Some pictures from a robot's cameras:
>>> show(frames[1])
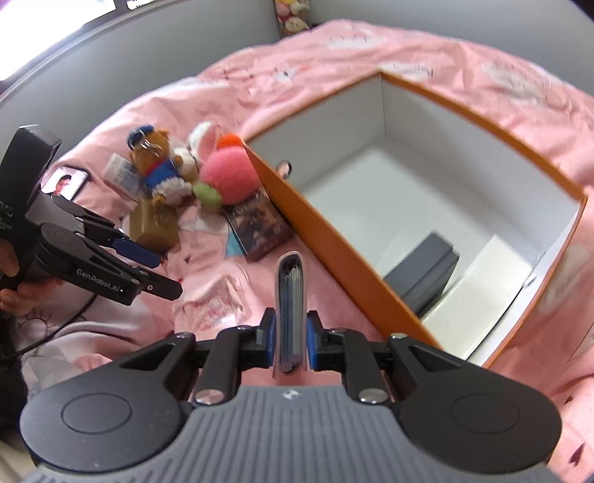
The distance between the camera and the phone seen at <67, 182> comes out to 30.0 centimetres.
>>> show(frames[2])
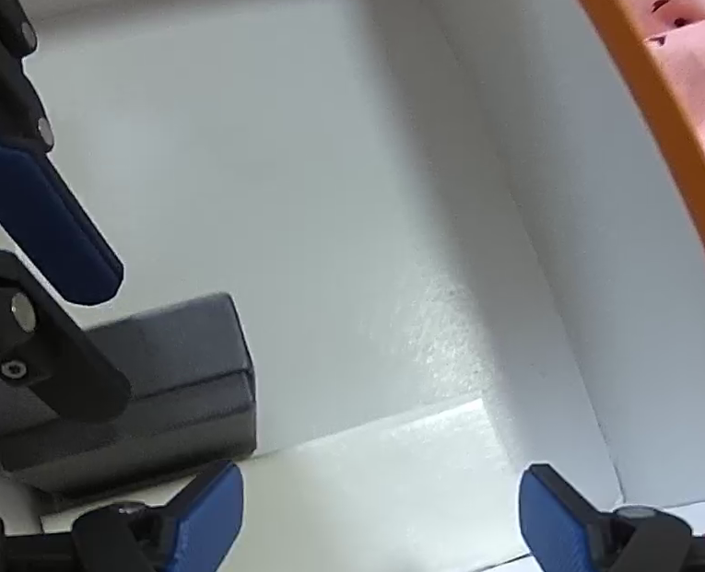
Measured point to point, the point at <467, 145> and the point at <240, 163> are 10.0 centimetres apart.
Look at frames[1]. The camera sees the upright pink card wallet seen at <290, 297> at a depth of 13.9 centimetres.
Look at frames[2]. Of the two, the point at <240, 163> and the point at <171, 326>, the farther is the point at <240, 163>.
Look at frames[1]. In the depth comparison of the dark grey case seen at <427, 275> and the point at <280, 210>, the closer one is the dark grey case seen at <427, 275>.
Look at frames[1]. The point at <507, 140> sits 20.3 centimetres from the camera.
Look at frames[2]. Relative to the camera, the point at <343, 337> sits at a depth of 26.1 centimetres.
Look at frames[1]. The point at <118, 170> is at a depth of 33.9 centimetres.
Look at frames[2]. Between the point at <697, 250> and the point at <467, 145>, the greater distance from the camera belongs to the point at <467, 145>.
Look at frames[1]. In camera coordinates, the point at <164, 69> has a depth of 126.5 centimetres.
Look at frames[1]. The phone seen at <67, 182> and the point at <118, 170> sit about 8.8 centimetres from each other.
